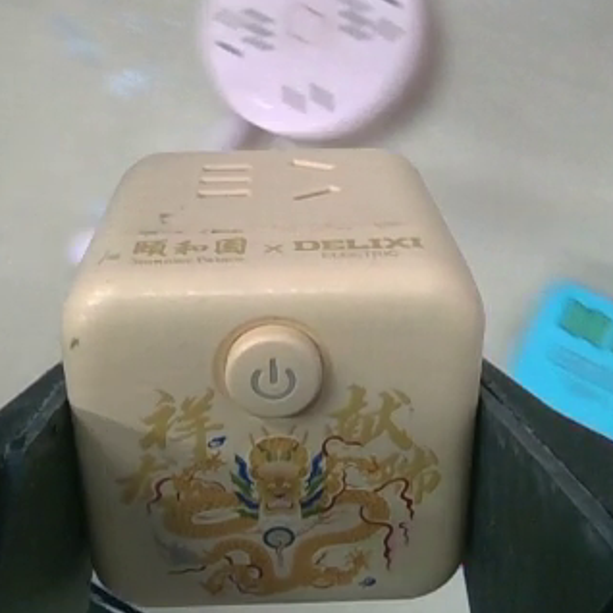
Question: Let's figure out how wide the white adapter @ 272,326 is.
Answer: 54 millimetres

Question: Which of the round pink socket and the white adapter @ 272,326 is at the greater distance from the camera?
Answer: the round pink socket

